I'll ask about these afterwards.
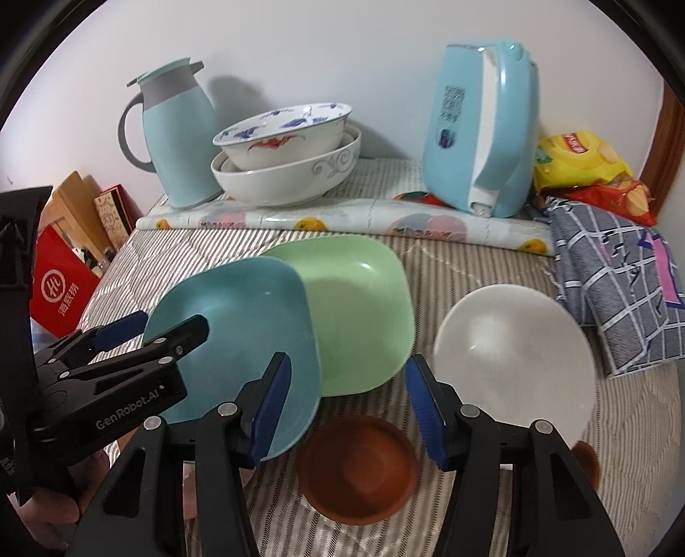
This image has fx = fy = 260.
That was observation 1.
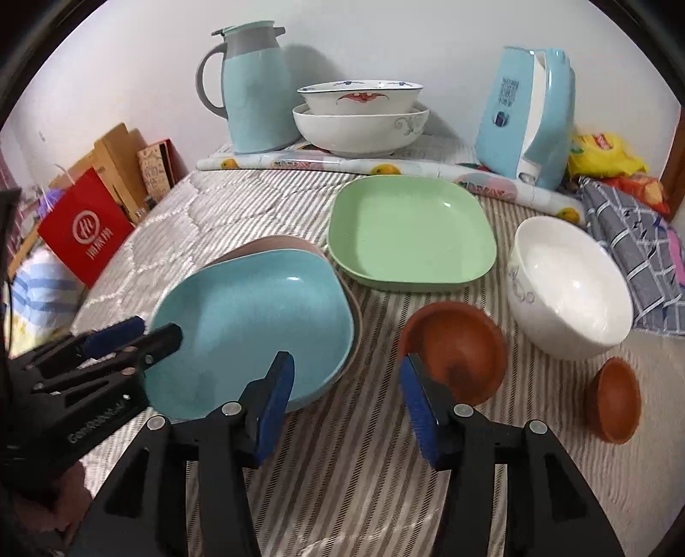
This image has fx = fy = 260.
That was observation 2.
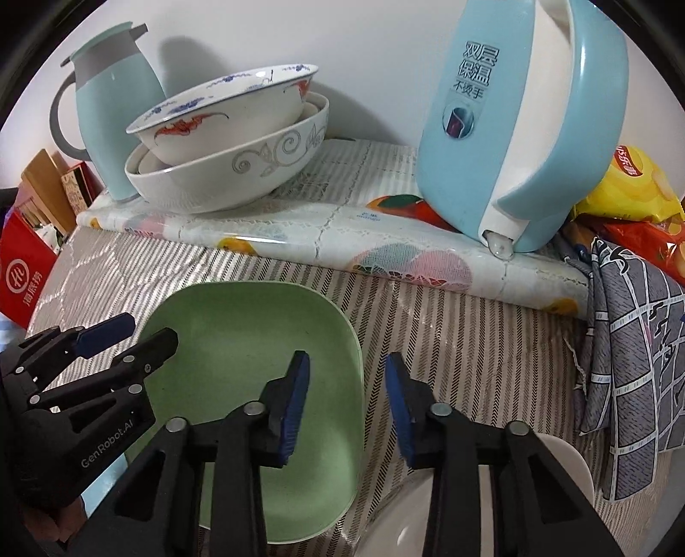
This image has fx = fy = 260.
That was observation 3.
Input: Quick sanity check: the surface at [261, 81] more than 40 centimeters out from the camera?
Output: No.
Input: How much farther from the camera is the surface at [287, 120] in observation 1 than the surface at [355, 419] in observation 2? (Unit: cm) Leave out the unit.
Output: 18.1
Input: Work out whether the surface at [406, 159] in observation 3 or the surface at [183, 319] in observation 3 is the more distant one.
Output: surface at [406, 159] in observation 3
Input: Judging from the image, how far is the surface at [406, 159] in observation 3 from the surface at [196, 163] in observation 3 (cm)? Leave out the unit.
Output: 21.1
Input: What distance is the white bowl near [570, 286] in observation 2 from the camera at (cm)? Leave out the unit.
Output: 17.3
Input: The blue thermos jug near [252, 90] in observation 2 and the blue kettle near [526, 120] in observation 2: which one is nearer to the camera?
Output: blue kettle
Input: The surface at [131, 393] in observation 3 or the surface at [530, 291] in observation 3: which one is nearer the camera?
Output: surface at [131, 393] in observation 3
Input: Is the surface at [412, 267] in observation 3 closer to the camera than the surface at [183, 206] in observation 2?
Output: Yes.
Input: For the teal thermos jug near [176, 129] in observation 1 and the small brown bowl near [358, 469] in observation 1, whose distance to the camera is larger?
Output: teal thermos jug
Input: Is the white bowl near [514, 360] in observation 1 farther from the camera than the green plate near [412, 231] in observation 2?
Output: No.
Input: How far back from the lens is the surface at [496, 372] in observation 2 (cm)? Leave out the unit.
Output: 13.9
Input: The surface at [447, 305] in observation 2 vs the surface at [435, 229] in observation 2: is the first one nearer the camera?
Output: Yes.
